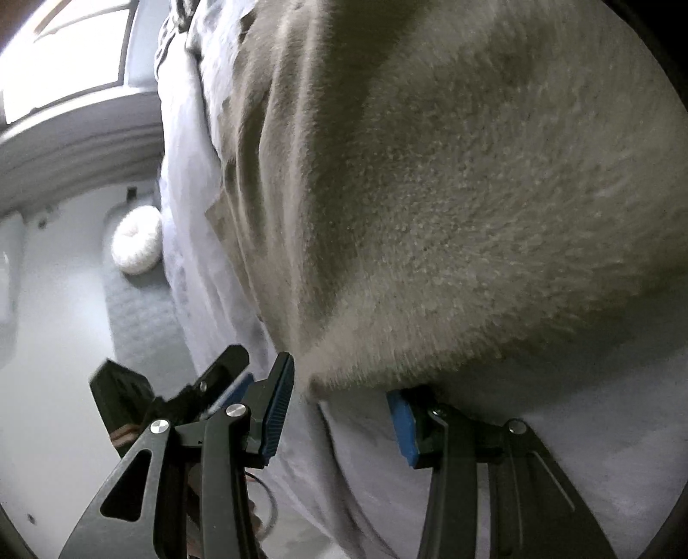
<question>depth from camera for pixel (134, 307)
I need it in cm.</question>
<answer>~106.7cm</answer>
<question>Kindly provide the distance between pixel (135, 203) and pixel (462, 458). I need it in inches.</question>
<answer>~77.9in</answer>
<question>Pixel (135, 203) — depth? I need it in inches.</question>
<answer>~51.2in</answer>
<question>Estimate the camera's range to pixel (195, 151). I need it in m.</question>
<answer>~0.290m</answer>
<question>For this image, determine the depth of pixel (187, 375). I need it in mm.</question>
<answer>~1036mm</answer>
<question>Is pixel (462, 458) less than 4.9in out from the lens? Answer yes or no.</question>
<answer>yes</answer>
